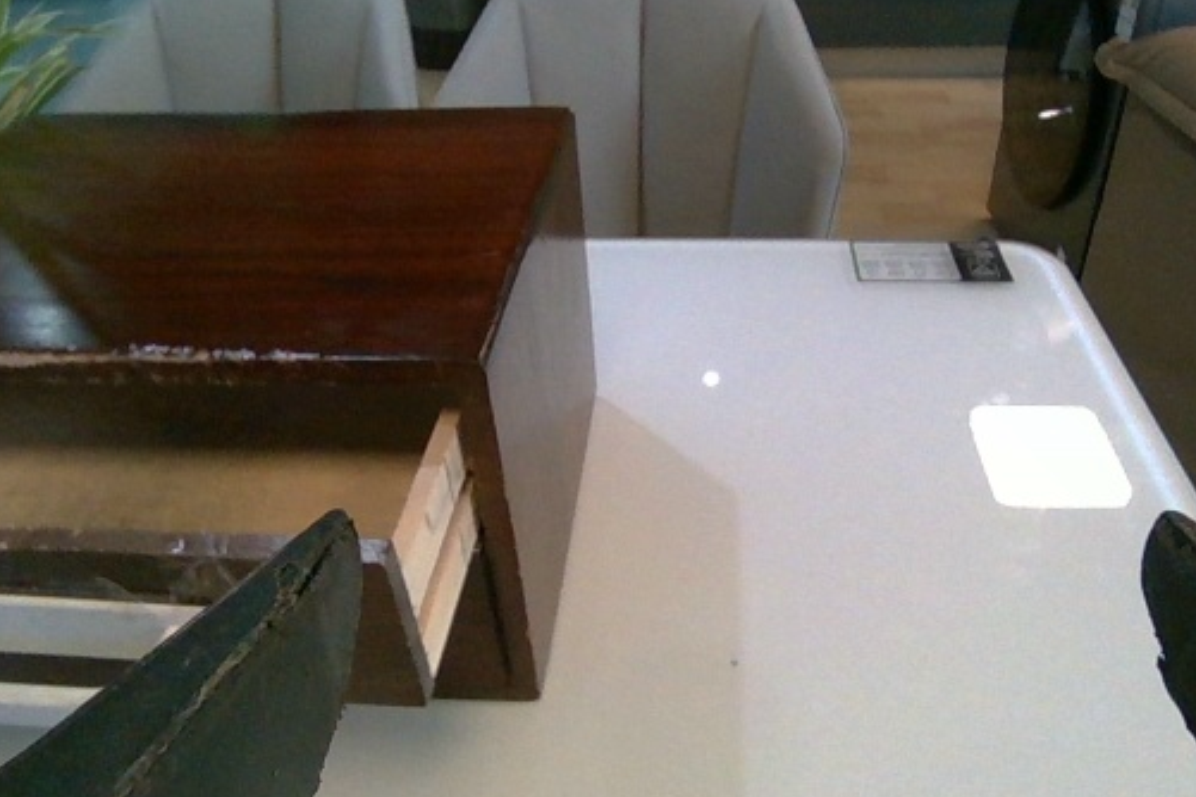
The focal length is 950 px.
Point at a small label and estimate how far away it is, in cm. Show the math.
Position in the image: (946, 261)
Edge pixels: (856, 263), (1004, 260)
Size in pixels = √((1004 - 856)² + (263 - 260)²) = 148 px
Actual size ≈ 13.3 cm
Depth = focal length · actual size / size in pixels = 950 · 13.3 / 148 = 85.4 cm
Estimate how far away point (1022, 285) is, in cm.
81.4
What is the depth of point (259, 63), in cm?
124.3
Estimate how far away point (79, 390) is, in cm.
36.5
